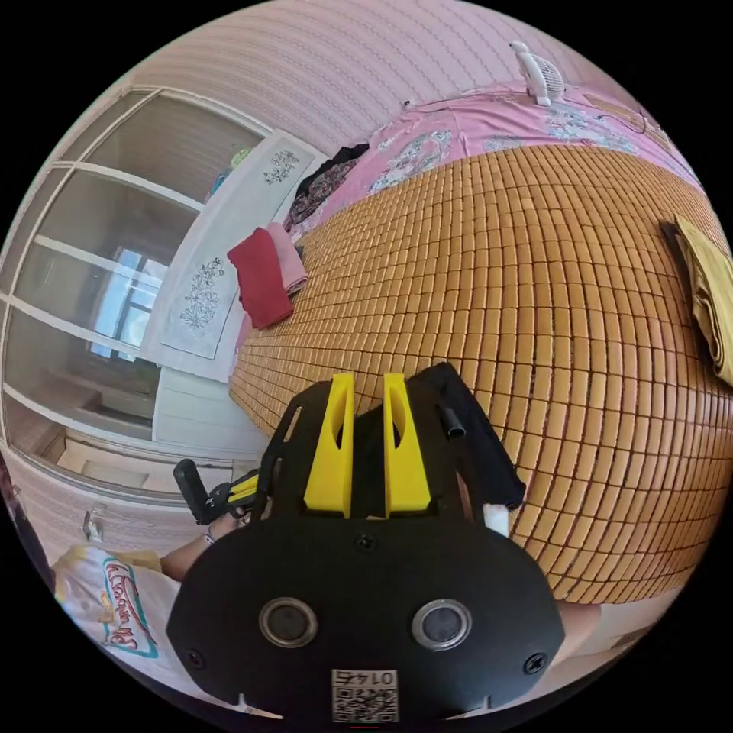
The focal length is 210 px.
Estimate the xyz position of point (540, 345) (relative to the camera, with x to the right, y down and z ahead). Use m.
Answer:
(0.199, -0.034, 0.200)

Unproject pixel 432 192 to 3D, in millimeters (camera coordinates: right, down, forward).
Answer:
(146, -410, 368)

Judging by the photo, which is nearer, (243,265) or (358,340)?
(358,340)

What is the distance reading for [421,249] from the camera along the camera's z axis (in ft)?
1.171

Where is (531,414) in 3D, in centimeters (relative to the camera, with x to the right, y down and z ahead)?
(18.0, 4.4, 19.4)

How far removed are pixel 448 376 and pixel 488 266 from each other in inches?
7.16

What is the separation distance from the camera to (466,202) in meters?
0.306

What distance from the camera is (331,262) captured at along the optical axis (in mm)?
549

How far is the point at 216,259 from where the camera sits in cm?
87.0

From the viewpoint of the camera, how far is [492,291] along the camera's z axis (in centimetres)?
25.6

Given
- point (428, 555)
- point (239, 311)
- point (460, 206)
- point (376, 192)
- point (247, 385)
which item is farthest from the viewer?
point (239, 311)

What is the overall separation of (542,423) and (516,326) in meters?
0.120

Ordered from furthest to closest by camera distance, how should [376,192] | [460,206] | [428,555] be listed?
[376,192], [460,206], [428,555]

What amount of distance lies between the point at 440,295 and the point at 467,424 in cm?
19.7

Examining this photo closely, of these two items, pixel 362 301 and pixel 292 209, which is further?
pixel 292 209

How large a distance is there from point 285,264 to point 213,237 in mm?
725

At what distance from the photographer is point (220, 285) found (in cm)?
91.8

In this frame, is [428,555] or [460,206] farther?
[460,206]

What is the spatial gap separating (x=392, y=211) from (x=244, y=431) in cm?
144.8

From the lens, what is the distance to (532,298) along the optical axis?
0.215 meters

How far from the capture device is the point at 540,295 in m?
0.208

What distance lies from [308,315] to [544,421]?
0.559m

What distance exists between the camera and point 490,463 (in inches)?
8.03
